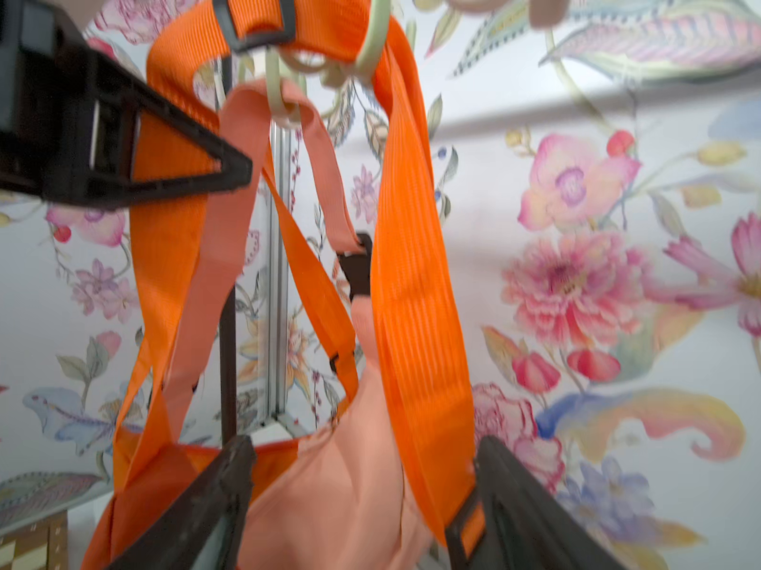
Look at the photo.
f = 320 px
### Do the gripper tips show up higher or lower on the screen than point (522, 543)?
In the frame, the gripper tips appear higher than point (522, 543).

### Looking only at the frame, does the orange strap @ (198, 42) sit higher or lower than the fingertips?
In the frame, the orange strap @ (198, 42) appears higher than the fingertips.

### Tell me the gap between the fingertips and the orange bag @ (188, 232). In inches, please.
5.6 inches.

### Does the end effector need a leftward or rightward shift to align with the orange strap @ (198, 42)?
Hmm, left.

